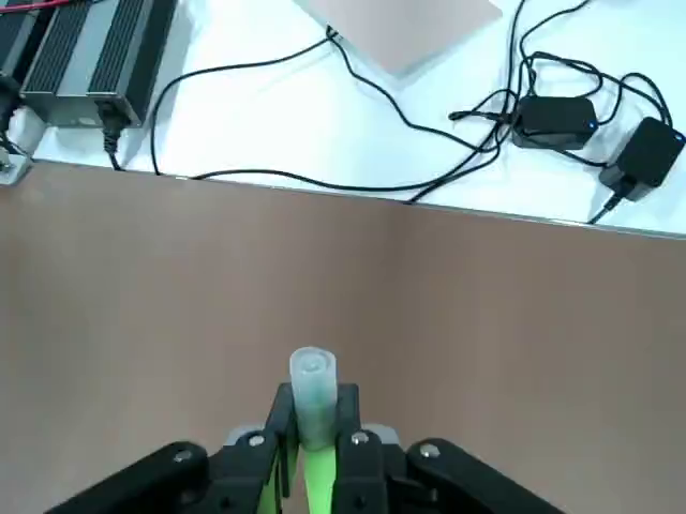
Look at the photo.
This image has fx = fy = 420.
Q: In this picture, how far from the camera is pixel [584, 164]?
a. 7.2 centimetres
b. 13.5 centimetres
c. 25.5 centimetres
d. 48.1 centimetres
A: d
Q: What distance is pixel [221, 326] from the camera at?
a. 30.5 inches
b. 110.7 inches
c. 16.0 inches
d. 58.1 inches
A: c
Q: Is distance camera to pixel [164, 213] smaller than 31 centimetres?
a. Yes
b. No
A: b
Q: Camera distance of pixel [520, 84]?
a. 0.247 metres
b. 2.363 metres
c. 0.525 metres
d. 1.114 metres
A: c
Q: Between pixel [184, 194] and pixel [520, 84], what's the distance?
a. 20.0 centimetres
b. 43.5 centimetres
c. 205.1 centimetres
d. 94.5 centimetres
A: b
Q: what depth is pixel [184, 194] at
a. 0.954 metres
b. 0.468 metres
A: b
